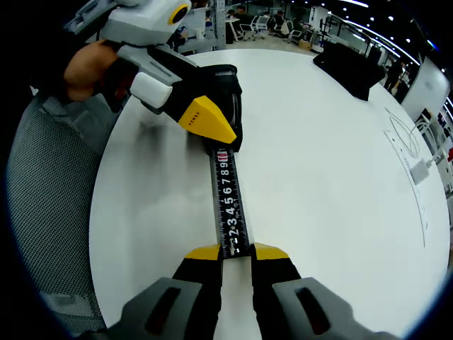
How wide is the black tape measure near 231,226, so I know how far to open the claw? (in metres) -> 0.022 metres
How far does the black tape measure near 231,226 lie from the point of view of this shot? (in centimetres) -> 11.6 centimetres
